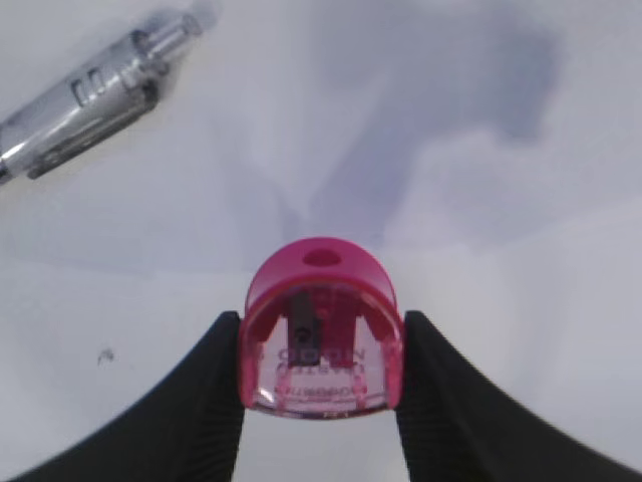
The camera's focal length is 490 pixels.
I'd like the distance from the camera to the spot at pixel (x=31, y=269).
about 14.8 centimeters
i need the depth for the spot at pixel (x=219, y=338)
about 10.1 centimeters
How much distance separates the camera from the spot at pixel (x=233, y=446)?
about 10.1 centimeters
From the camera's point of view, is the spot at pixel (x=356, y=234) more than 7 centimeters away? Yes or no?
yes
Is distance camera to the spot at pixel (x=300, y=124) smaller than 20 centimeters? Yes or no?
yes
